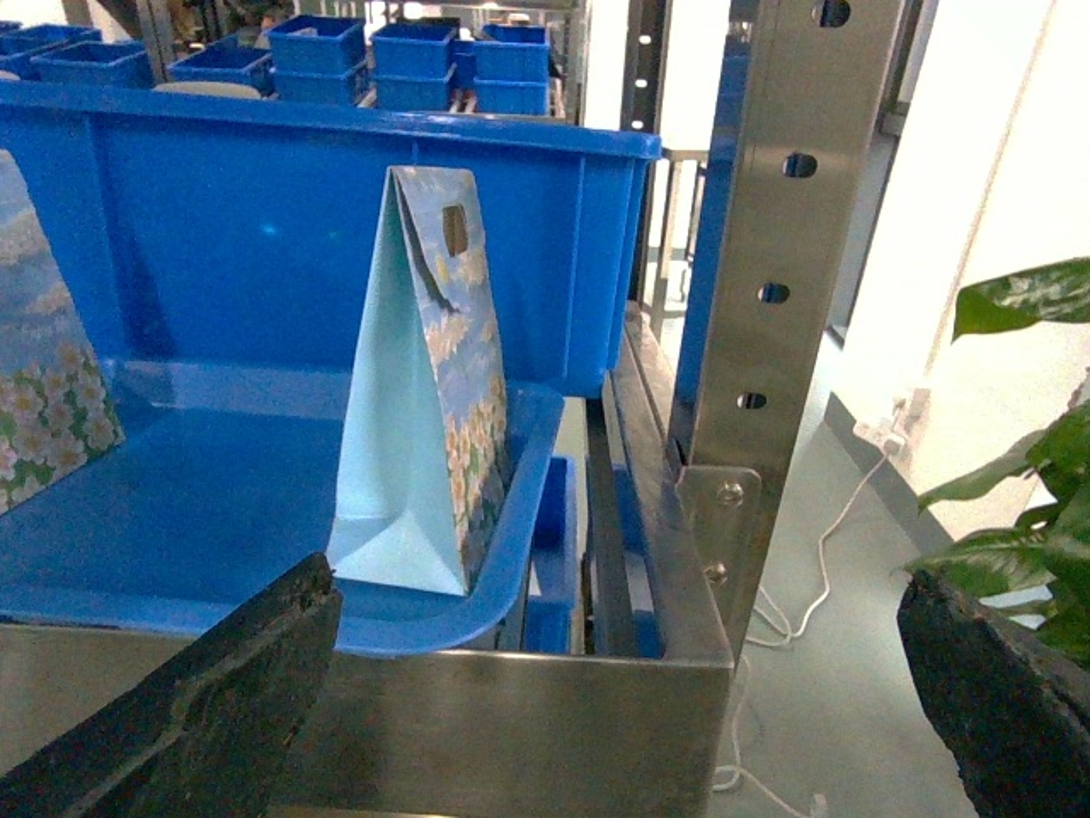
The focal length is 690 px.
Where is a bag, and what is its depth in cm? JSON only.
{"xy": [426, 401], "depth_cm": 24.3}
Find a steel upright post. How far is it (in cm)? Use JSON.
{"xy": [774, 256], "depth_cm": 26.9}
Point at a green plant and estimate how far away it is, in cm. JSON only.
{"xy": [1063, 447], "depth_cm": 83.7}
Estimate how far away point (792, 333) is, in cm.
28.5
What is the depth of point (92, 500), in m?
0.322
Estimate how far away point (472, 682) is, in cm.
20.7
